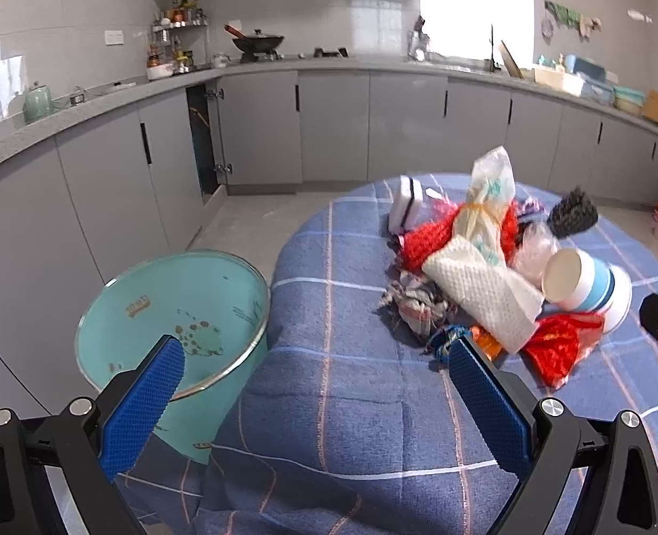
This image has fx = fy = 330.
nearer the camera, the surface at x=522, y=41 or the surface at x=277, y=413 = the surface at x=277, y=413
the teal bin at x=178, y=307 distance from the surface at x=225, y=427 = 210 millimeters
the surface at x=397, y=384 distance from lens = 219 millimeters
